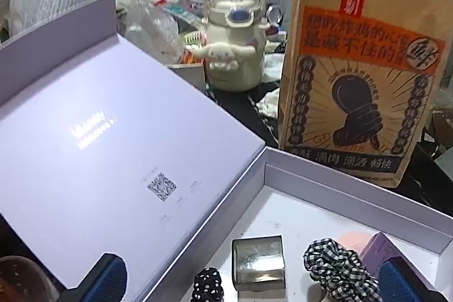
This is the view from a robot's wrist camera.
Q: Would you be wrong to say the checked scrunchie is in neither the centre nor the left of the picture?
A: No
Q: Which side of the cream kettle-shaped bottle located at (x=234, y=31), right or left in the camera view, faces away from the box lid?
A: Right
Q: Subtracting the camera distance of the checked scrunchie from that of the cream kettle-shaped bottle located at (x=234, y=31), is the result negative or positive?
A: Positive
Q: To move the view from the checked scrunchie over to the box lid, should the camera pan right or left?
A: Left
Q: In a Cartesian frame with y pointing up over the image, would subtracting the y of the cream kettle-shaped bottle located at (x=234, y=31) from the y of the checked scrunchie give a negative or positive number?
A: Negative
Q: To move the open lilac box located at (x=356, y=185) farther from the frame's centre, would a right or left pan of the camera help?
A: Left
